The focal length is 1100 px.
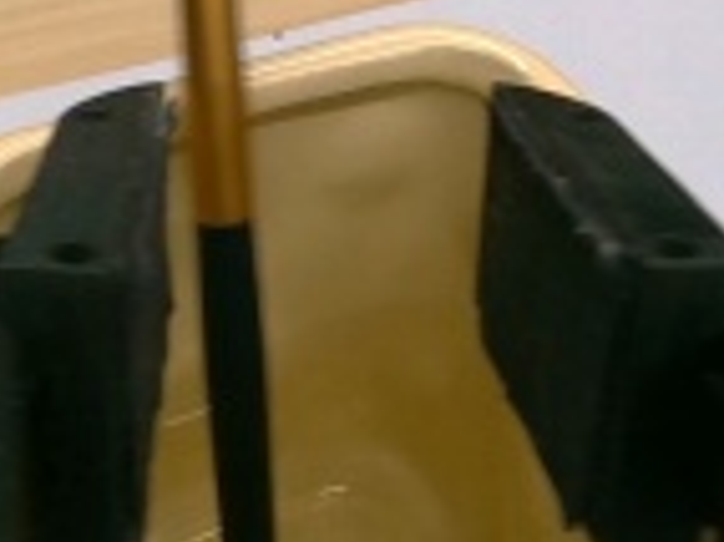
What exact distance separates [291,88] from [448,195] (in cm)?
3.2

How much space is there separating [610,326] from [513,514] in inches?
4.37

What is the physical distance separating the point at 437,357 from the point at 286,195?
4.5cm

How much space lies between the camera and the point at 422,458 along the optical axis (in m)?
0.194

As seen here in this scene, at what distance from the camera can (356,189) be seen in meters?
0.152

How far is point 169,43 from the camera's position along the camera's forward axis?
32.8 centimetres

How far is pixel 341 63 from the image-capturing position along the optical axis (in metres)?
0.137

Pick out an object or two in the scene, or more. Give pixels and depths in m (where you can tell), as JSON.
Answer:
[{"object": "cream cup", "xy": [377, 113], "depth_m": 0.143}, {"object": "makeup brush", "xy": [225, 306]}]

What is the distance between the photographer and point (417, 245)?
163mm

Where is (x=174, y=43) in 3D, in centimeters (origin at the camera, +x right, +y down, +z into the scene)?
(-5.8, -7.0, 32.8)

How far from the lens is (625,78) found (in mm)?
311

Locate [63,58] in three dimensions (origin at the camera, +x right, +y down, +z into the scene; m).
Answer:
(-0.090, -0.064, 0.319)

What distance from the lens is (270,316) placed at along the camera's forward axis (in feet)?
0.547

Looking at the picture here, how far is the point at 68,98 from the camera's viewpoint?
11.08 inches
